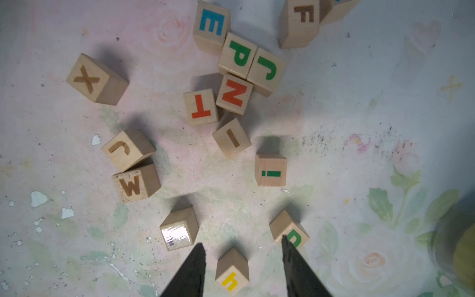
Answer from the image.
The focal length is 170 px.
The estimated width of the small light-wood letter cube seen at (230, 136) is 2.9 centimetres.
